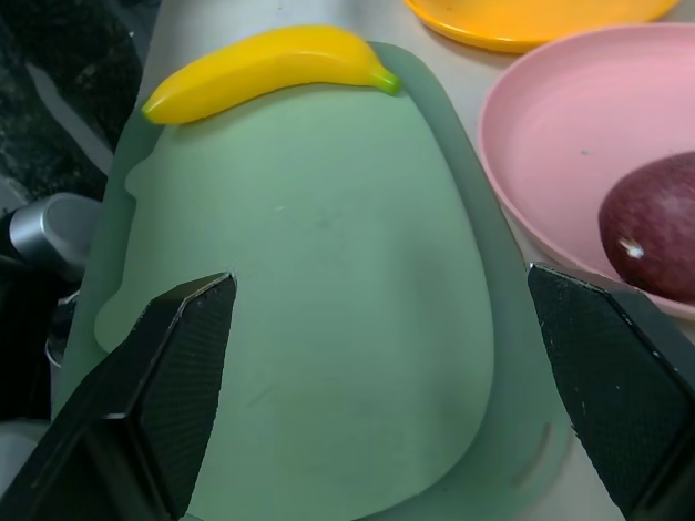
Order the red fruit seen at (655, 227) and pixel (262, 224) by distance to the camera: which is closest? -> The red fruit seen at (655, 227).
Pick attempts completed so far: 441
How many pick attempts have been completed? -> 441 pick attempts
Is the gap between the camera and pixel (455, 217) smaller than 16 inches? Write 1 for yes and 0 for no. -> 1
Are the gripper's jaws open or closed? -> The jaws are open, with a wide gap between them.
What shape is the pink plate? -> Round
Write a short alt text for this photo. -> A robot gripper's view of a green tray and a pink plate, with pieces of fruit on them.
